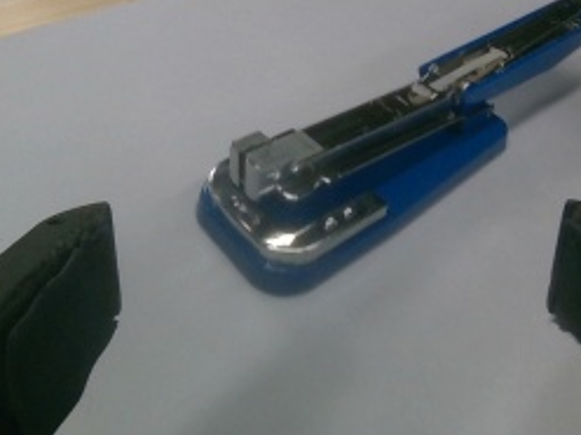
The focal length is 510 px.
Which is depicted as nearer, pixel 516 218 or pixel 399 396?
pixel 399 396

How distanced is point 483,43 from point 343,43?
0.273 ft

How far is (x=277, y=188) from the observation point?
0.16 meters

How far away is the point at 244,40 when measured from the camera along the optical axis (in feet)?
0.91

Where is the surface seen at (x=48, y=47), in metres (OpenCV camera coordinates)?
(-0.129, -0.090, 0.263)

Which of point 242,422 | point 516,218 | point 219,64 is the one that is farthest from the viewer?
point 219,64

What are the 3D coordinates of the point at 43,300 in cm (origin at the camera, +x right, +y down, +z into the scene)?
(-3.4, 1.1, 6.9)

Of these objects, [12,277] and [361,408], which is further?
[361,408]

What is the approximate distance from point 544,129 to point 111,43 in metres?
0.23

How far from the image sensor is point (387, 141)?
7.39 inches

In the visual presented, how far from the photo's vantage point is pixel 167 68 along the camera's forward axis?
25.5cm

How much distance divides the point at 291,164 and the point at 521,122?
0.14 metres

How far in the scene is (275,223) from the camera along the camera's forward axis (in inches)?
6.55

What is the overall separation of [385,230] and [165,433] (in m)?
0.10

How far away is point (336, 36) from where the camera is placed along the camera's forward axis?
0.29 m

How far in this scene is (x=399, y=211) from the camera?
18.4 centimetres

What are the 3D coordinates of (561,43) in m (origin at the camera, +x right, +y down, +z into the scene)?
(0.122, -0.079, 0.227)

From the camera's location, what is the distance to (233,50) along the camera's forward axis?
271 mm

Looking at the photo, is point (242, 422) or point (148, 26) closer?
point (242, 422)

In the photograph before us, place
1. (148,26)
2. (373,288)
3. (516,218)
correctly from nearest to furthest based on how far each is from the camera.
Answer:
(373,288) < (516,218) < (148,26)

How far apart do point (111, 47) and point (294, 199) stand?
0.538ft

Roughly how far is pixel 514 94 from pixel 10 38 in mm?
267

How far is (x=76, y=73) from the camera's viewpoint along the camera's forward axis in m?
0.25
